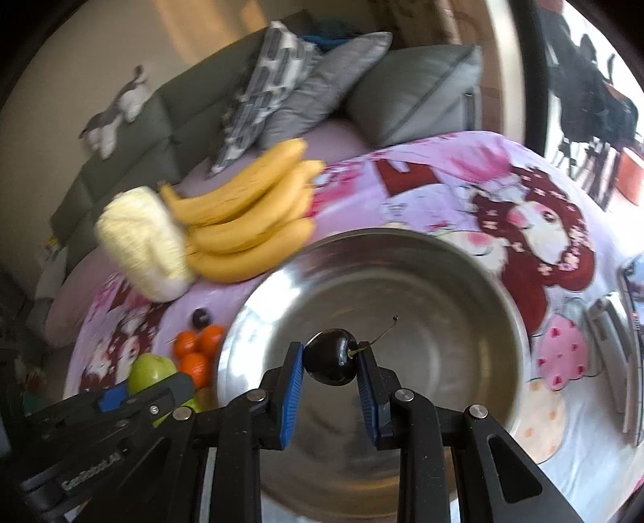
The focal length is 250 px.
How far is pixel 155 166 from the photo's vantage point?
0.878m

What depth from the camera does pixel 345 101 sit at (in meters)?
0.473

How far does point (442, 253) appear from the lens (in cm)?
18.9

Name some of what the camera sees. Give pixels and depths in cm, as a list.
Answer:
- bowl [474,281]: 16.8 cm
- dark cherry [330,356]: 10.7 cm

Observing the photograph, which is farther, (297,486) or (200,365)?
(200,365)

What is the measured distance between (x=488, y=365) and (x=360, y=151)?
1.376 feet

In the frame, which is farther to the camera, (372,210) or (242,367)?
(372,210)

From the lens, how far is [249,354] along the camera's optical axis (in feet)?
0.684

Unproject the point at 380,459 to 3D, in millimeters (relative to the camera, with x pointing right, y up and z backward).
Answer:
(38, -124, -139)

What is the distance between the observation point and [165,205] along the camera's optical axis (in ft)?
0.863

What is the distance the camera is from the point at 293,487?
0.126 m

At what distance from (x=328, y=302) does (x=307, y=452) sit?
13.5cm

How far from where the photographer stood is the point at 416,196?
0.920ft

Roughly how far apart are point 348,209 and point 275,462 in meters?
0.288

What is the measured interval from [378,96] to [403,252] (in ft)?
1.235

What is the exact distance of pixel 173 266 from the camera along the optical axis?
0.238 meters

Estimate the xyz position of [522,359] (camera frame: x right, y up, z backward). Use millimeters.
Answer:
(125, -48, -116)

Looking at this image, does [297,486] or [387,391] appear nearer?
[387,391]
